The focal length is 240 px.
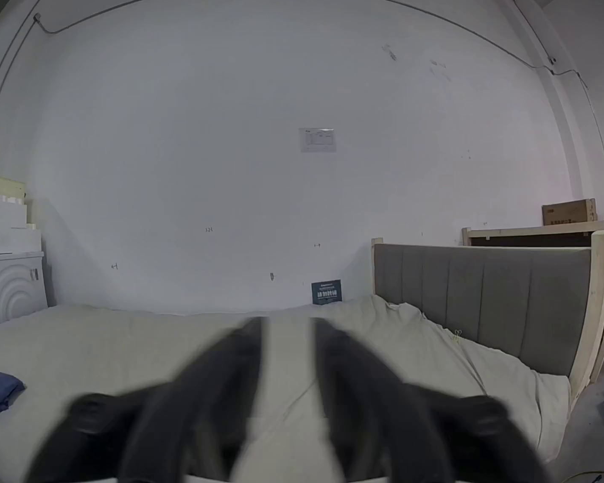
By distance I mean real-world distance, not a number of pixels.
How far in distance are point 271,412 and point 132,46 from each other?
90.29 inches

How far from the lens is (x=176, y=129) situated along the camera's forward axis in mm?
1217

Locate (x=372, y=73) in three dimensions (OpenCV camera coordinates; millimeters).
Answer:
(546, -1234, 1452)

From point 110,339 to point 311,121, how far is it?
1.573 metres

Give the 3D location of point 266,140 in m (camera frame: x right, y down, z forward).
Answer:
(-0.210, -0.593, 1.326)

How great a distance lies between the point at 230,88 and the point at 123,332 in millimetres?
1492

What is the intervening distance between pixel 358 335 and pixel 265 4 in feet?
7.719

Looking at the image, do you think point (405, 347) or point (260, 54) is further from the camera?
point (260, 54)

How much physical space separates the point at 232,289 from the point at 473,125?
2.350 m

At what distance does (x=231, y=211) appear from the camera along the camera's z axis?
4.259 feet

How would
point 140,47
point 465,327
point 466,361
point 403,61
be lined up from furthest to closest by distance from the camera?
point 403,61 > point 140,47 > point 465,327 > point 466,361

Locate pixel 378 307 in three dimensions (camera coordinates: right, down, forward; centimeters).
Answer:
(34.9, 30.6, 105.3)

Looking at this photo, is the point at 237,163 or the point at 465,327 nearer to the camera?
the point at 465,327

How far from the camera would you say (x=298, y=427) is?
16.07 inches

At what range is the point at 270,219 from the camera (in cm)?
134.0

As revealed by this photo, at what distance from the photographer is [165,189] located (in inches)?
48.05

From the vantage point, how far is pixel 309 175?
1377 millimetres

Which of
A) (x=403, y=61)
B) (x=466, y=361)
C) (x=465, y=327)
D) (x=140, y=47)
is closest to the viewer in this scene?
(x=466, y=361)

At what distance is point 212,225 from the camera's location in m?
1.279

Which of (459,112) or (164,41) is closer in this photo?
(164,41)

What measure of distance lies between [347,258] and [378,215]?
337mm

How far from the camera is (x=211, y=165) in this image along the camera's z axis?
126.9 centimetres

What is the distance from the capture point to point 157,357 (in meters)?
0.656
